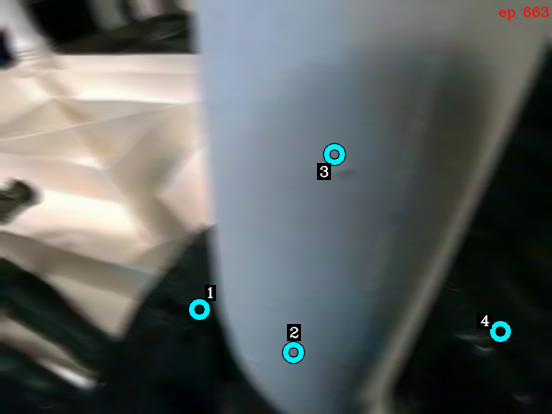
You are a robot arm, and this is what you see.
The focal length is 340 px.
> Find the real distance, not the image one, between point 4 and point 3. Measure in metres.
about 0.046 meters
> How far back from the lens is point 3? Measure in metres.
about 0.048 meters
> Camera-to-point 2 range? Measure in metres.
about 0.067 meters
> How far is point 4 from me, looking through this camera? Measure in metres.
about 0.061 meters
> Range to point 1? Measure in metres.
about 0.069 meters
